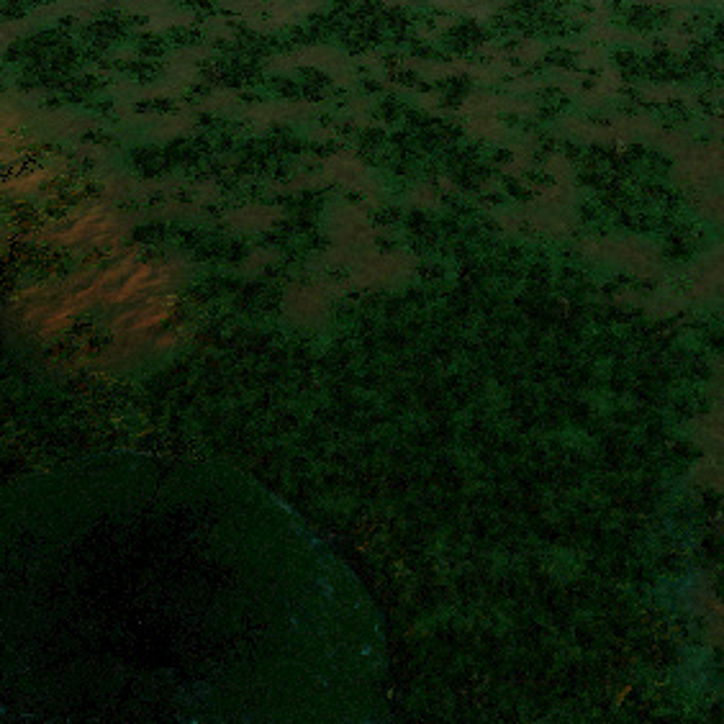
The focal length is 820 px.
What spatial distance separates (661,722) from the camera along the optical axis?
14.7 meters

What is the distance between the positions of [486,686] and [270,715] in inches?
146

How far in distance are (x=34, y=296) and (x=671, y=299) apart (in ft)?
53.7

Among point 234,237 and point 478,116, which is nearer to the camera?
point 234,237

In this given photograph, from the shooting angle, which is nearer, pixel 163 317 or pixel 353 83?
pixel 163 317

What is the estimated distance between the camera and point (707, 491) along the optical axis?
17.5m

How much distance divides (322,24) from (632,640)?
25889 mm

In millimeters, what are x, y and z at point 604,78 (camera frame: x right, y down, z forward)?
(9427, -10988, 29636)

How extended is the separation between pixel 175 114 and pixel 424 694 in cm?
1982

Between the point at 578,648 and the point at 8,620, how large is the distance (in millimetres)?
9230

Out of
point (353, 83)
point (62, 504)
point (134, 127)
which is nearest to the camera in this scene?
point (62, 504)

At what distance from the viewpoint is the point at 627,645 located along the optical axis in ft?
51.0

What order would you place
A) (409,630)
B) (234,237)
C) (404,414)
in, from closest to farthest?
(409,630), (404,414), (234,237)

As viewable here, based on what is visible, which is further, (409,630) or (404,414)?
(404,414)

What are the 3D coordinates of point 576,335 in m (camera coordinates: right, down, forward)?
(5.48, -0.75, 20.56)

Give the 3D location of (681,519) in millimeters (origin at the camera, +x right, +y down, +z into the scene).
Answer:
(6631, 3140, 17145)

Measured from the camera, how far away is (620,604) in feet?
52.6

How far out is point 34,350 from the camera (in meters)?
20.4

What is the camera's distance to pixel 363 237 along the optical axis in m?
23.1

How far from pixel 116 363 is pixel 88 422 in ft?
5.48

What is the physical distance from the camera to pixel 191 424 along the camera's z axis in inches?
743

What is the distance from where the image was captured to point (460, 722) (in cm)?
1487

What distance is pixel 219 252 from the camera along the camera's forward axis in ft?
74.1
